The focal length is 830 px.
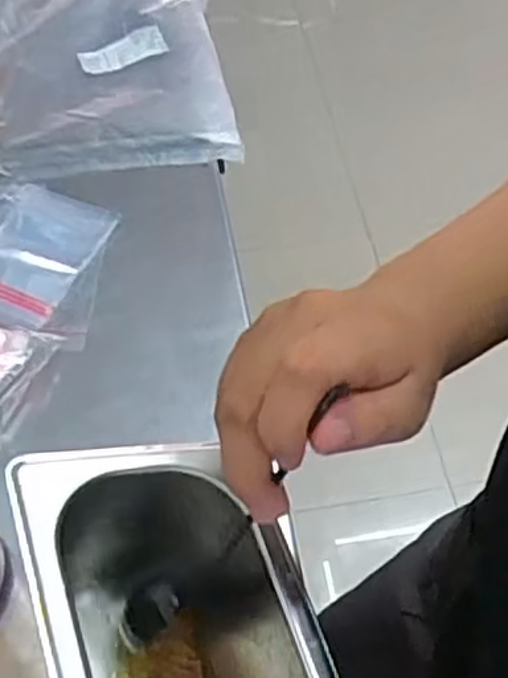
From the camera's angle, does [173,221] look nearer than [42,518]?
No

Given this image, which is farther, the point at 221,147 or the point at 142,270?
the point at 221,147

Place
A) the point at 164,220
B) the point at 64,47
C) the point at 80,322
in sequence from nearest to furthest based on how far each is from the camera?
the point at 80,322 < the point at 164,220 < the point at 64,47

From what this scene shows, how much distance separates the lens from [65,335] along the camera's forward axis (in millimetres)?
521

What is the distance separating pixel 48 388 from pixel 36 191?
0.171m

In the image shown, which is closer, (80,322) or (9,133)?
(80,322)

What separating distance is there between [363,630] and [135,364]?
0.343m

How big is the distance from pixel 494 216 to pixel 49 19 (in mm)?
452

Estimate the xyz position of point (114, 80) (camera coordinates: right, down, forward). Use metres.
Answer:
(-0.102, -0.187, 0.649)

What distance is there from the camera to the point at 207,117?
0.635 meters

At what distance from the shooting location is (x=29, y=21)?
27.32 inches

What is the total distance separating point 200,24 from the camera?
68.7cm

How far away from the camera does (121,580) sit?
0.388m

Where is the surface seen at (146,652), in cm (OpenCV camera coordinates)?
(-5.2, 14.9, 38.2)

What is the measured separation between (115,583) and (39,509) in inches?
3.31

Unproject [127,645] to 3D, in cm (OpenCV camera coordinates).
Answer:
(-6.1, 14.6, 38.2)

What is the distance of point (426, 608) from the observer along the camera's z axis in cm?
50.5

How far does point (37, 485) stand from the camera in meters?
0.331

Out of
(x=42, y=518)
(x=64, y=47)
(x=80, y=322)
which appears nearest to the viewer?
(x=42, y=518)

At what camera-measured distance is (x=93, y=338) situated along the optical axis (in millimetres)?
525

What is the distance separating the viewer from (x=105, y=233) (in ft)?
1.883

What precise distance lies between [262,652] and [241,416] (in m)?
0.162

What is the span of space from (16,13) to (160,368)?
347mm
